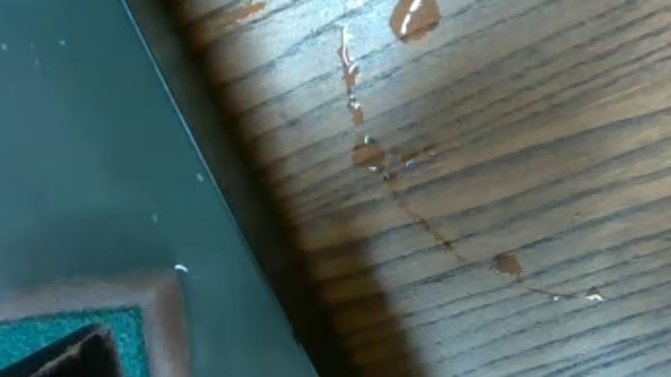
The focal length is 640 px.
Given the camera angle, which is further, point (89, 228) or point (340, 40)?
point (89, 228)

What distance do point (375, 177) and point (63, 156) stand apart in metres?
0.092

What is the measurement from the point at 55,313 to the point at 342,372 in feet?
0.272

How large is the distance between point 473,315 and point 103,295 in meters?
0.110

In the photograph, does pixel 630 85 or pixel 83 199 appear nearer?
pixel 630 85

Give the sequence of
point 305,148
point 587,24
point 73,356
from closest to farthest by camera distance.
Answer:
1. point 73,356
2. point 587,24
3. point 305,148

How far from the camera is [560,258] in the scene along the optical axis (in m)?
0.186

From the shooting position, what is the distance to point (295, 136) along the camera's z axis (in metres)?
0.189

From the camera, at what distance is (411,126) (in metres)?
0.183

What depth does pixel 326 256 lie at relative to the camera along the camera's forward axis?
0.647 ft

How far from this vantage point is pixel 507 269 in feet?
0.621

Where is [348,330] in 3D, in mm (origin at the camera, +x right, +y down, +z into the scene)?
(5, 43, 202)

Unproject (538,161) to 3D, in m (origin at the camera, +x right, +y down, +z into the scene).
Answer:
(0.059, -0.008, 0.179)

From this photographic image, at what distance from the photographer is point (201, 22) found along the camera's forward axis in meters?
0.185

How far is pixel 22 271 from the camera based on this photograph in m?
0.212

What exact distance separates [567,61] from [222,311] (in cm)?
12.7

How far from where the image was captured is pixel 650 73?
0.550 feet

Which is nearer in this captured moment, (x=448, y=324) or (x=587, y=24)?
(x=587, y=24)

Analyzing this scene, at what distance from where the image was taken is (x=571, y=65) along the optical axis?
17.1 centimetres

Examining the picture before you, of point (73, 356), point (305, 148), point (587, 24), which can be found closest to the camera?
point (73, 356)

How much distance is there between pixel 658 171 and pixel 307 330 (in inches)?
4.36

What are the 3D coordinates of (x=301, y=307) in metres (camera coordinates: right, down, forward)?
(-0.009, 0.034, 0.190)

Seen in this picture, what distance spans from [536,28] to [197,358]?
144 mm
